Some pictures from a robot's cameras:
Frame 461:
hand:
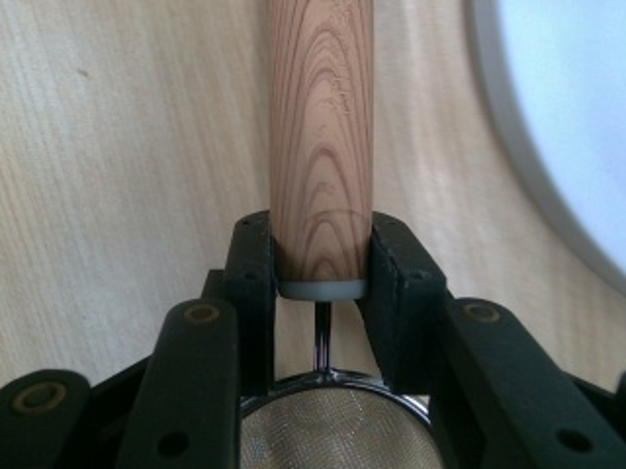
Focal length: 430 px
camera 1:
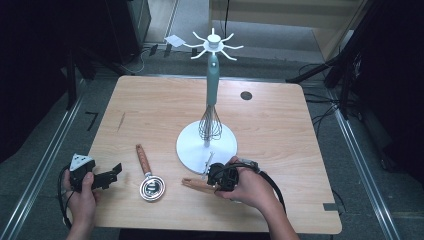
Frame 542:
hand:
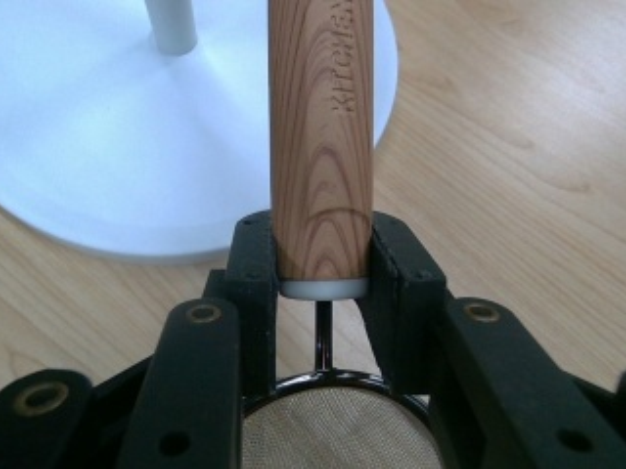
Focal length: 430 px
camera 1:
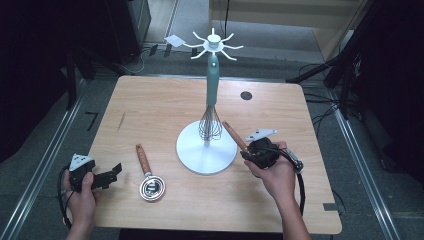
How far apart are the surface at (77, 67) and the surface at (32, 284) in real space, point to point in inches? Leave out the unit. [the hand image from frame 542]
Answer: 3.8
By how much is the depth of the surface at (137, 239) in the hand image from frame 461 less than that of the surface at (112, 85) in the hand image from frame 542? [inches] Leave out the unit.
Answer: 2.7
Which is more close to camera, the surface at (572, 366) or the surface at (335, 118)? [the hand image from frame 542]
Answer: surface at (335, 118)
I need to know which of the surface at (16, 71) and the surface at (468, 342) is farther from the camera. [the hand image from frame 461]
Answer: surface at (16, 71)
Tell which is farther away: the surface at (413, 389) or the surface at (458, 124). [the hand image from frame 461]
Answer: surface at (458, 124)
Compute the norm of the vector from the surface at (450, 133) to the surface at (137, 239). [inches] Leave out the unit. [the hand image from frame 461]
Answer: 3.4
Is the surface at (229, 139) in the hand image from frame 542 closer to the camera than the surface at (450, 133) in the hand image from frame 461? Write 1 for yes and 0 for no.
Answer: 0
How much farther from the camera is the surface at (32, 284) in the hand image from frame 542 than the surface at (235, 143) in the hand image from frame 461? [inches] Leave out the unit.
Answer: 2.0
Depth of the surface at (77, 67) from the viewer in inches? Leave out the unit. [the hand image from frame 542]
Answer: 7.2
